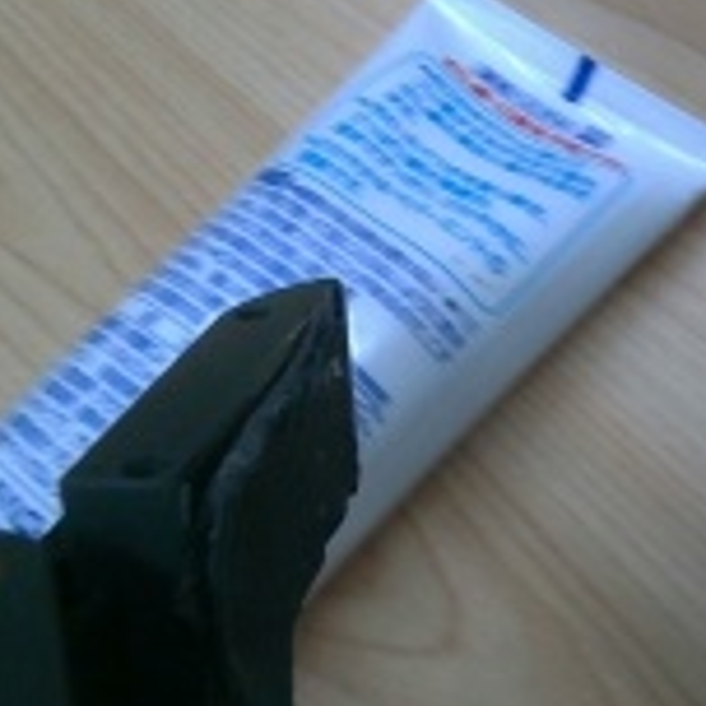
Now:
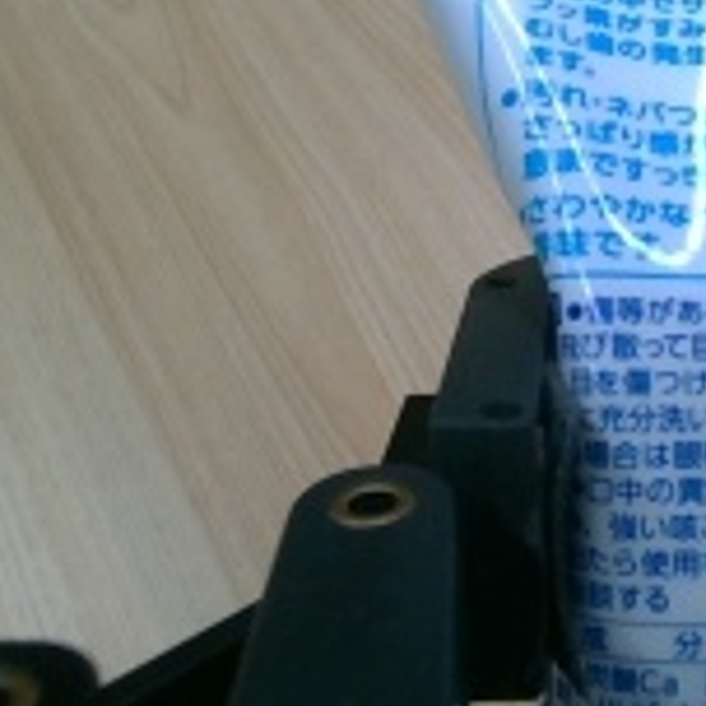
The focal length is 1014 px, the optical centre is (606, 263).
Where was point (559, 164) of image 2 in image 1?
moved
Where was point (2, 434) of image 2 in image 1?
out of view
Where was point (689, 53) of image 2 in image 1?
moved
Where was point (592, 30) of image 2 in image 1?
moved
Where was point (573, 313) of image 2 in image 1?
moved
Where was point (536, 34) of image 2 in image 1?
moved
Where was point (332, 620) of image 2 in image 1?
on the gripper
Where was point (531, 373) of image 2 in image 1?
on the gripper
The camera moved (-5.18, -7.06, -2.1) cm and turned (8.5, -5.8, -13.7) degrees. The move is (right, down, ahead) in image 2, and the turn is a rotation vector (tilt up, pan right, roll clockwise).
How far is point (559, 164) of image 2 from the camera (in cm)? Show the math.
In image 1: it moved, so can't triangulate
Depth by eye ≈ 8.6 cm
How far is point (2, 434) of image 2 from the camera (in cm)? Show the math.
In image 1: out of view, so can't triangulate
Depth by eye ≈ 21.8 cm
